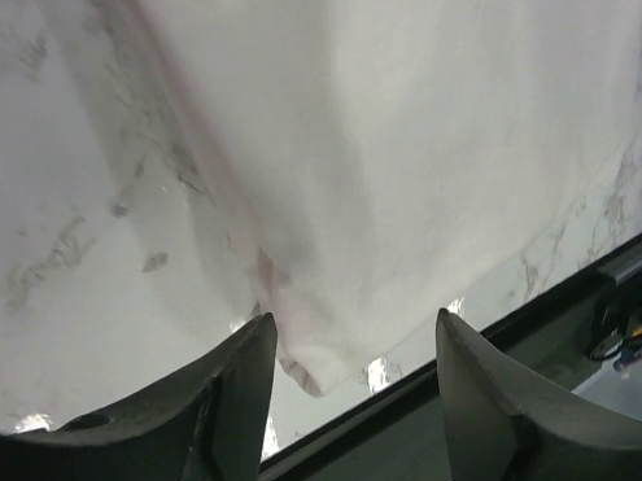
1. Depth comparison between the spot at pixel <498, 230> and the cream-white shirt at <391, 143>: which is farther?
spot at pixel <498, 230>
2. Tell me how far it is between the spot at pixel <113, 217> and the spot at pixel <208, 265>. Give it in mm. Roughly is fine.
42
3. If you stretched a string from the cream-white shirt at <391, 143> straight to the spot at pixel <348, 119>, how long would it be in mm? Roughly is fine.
21
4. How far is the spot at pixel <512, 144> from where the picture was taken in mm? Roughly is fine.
220
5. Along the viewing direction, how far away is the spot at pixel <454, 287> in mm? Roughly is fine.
227
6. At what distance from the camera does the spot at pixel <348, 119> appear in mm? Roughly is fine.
181
